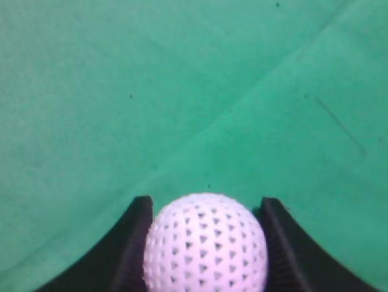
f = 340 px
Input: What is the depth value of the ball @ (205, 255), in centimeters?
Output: About 9.0cm
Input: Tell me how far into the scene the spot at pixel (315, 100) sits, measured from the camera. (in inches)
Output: About 4.5in
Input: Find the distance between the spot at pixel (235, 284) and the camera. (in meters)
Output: About 0.089m
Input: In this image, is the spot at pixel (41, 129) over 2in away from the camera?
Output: Yep
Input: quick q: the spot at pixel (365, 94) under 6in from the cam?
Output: Yep
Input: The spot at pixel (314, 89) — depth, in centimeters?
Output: About 11.5cm
